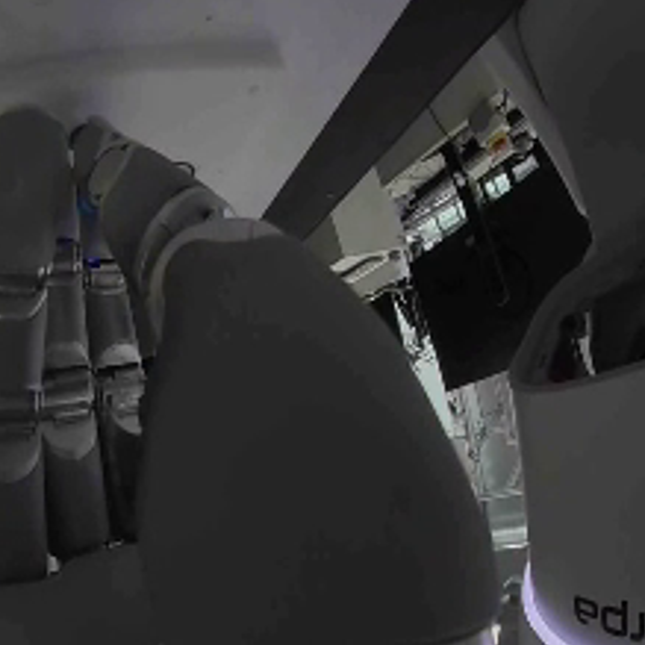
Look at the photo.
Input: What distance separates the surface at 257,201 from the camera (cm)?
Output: I'd estimate 23.6 centimetres.
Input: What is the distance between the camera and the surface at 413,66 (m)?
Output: 0.187 metres from the camera.
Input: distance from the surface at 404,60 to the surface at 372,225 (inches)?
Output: The distance is about 56.2 inches.
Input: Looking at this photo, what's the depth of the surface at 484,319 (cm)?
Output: I'd say 108.8 centimetres.
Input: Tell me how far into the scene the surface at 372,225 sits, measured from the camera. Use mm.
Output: I'd estimate 1584 millimetres.
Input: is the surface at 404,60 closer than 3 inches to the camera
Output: nope
